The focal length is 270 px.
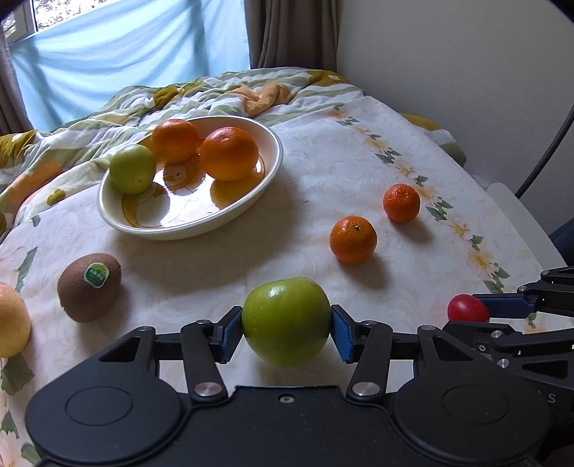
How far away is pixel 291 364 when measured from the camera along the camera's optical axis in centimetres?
12.8

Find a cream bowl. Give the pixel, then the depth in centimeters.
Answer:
(248, 200), 20.6 centimeters

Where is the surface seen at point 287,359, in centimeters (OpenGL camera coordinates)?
(0.0, -5.3, -12.5)

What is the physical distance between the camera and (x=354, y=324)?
11.2 centimetres

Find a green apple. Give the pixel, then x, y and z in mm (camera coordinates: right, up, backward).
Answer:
(132,167), at (-156, 84, -228)

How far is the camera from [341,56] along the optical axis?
106.9 cm

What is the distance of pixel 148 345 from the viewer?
0.266 ft

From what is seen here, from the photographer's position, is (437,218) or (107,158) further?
(107,158)

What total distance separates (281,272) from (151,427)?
16.6 cm

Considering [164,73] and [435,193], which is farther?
[164,73]

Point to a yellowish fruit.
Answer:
[11, 319]

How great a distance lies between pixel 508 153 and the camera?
1.732 feet

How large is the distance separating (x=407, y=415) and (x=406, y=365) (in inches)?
5.06

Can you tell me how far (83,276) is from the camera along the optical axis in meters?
0.158

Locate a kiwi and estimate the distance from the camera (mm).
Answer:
(89,287), 158 mm

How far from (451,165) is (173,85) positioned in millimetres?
1147

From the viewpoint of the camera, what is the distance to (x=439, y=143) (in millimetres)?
505

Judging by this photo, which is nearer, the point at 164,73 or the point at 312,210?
the point at 312,210

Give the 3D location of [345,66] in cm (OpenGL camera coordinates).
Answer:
(28.9, 91.6, -107.7)

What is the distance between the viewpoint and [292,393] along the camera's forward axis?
6.1 cm

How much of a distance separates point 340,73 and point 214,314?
1.399m
